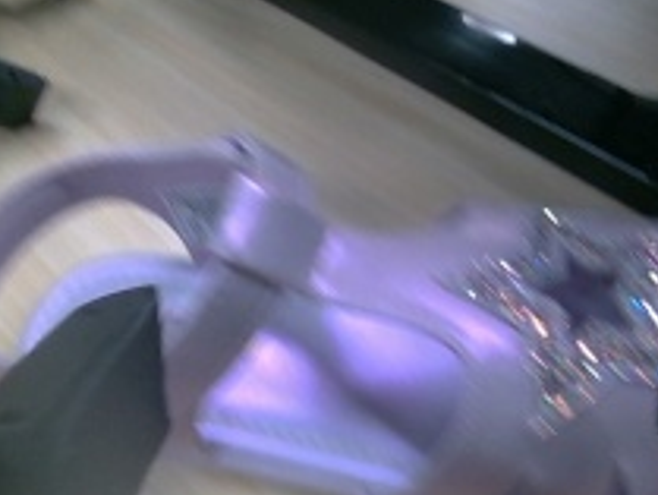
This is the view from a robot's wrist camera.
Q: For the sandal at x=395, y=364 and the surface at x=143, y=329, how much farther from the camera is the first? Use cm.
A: 4.7
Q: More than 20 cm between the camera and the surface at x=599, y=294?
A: nope
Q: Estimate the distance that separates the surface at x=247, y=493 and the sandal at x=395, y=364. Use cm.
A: 5.5
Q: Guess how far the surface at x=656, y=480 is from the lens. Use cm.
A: 12.0
